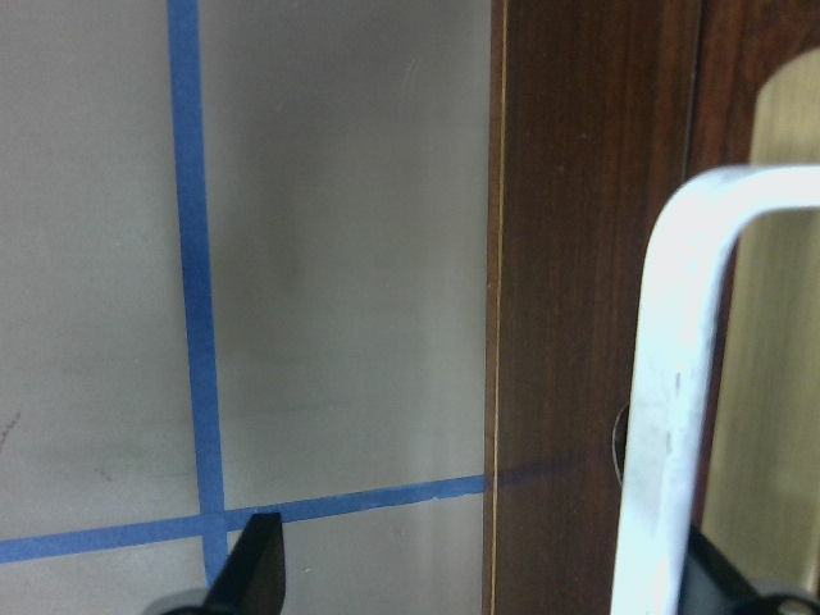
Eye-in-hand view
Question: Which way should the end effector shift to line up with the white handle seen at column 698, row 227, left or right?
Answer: Right

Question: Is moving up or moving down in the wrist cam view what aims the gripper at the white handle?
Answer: Up

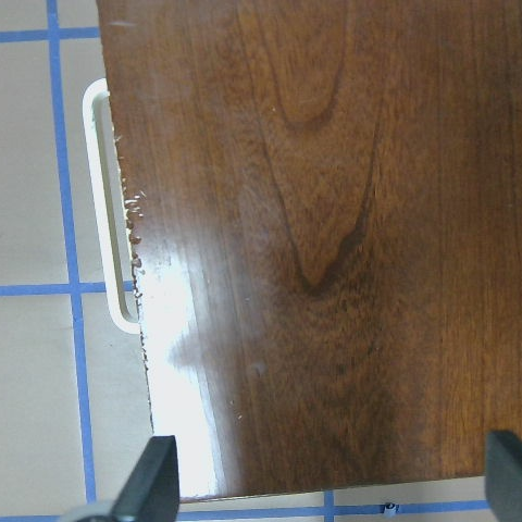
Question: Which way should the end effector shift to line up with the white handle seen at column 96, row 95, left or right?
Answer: Left

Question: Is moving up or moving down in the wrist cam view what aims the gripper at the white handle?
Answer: Up

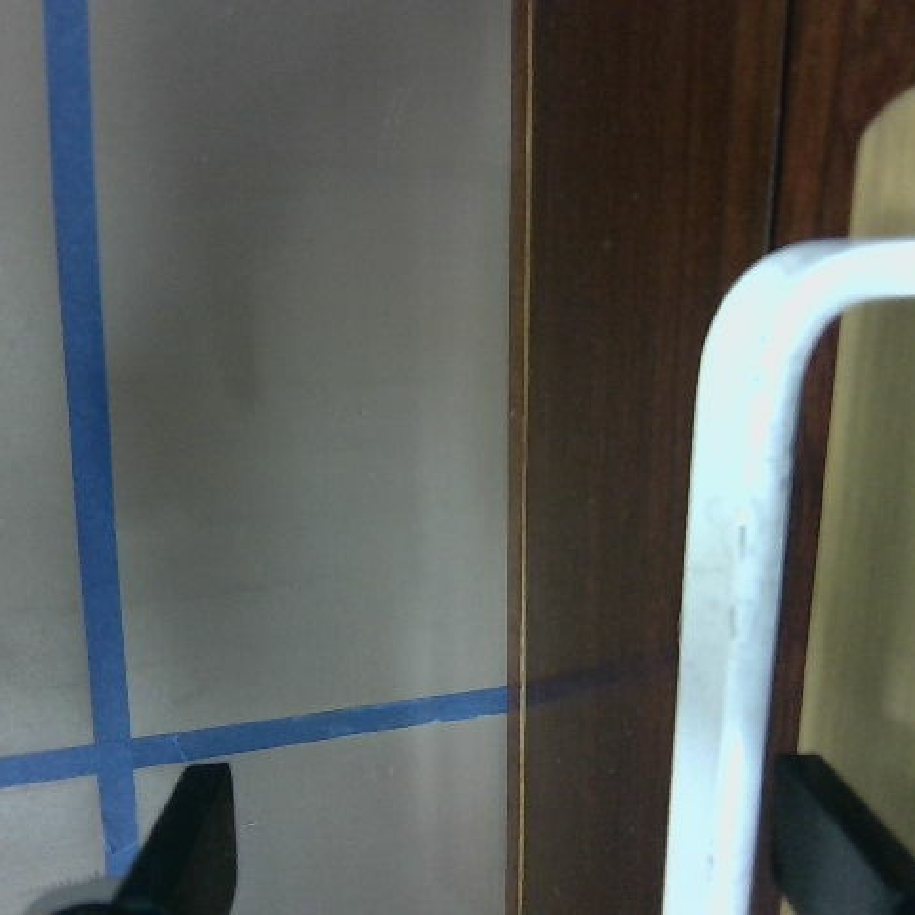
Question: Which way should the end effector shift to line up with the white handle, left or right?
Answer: Right

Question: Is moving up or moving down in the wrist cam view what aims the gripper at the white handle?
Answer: Up

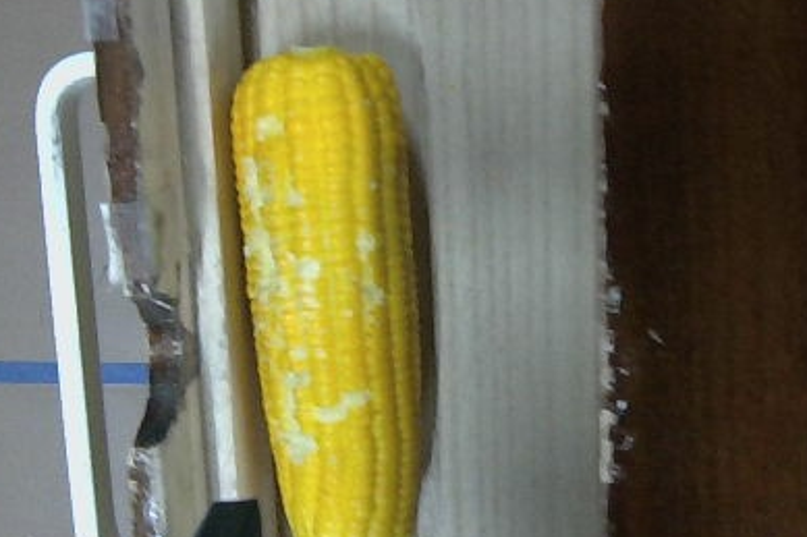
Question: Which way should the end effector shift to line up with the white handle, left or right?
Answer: Left

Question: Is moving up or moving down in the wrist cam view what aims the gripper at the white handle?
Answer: Up

